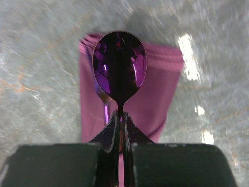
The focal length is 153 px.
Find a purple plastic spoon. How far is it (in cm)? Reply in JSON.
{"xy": [119, 66], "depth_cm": 12.0}
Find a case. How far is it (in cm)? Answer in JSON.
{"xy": [163, 89], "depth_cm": 15.0}
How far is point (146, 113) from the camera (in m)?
0.16
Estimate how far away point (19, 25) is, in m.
0.15
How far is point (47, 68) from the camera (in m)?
0.17
